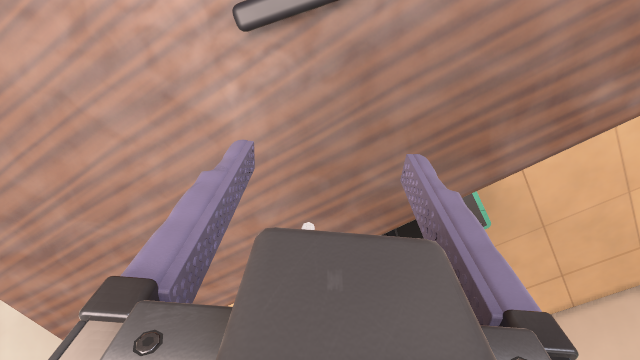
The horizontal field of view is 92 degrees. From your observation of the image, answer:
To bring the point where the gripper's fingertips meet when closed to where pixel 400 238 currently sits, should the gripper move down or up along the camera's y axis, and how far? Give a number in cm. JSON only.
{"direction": "down", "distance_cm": 2.0}

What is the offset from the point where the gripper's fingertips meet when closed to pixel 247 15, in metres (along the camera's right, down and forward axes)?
(-0.053, -0.099, 0.037)

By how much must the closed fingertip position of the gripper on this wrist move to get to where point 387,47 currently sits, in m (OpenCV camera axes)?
(0.044, -0.085, 0.054)

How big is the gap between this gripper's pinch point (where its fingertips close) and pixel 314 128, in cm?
9.1

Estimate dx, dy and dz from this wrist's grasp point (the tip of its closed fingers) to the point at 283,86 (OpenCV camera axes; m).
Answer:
(-0.033, -0.062, 0.069)

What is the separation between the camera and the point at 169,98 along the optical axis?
24.5 centimetres

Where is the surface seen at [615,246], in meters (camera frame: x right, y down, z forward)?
(1.184, 0.267, 1.233)

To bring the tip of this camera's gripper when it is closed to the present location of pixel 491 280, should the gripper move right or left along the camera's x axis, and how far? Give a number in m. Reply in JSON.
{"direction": "right", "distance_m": 0.043}

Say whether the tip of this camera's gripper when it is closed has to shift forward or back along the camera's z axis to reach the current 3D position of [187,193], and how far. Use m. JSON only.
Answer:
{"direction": "back", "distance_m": 0.054}

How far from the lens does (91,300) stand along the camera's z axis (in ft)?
0.23

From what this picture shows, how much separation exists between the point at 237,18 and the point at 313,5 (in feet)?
0.17

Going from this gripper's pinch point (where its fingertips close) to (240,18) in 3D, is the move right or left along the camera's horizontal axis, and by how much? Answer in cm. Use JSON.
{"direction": "left", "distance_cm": 5.8}

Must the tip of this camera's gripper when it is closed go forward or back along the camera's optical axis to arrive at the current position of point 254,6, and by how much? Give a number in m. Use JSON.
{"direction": "forward", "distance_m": 0.034}

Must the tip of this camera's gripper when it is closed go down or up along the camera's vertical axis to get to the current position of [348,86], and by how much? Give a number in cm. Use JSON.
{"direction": "up", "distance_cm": 6.1}

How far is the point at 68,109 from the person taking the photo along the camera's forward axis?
252 mm

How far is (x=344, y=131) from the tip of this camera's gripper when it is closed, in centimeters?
9.1

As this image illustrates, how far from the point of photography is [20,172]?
28.1cm

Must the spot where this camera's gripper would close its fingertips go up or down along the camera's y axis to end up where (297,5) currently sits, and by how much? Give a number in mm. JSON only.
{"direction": "up", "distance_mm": 104}
